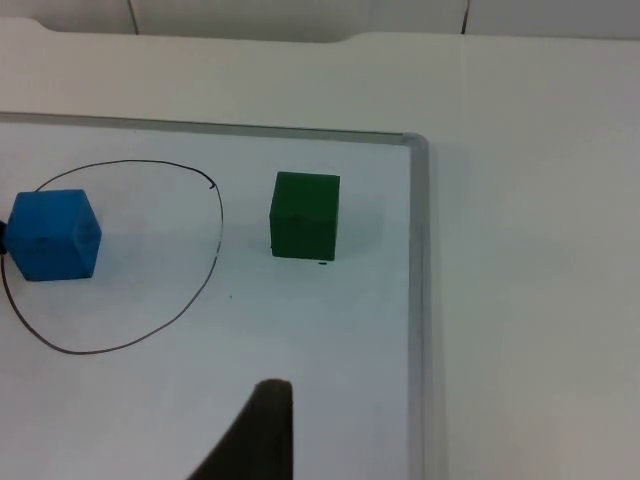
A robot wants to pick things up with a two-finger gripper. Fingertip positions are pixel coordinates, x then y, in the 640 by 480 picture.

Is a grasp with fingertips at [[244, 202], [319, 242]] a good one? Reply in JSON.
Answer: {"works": false, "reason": "finger_hits_object"}

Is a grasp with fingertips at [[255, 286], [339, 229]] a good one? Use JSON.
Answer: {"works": false, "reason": "finger_hits_object"}

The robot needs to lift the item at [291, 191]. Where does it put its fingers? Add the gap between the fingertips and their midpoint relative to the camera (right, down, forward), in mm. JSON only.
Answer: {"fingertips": [[262, 218], [352, 224]], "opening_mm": 72, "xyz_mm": [-10, -29, 487]}

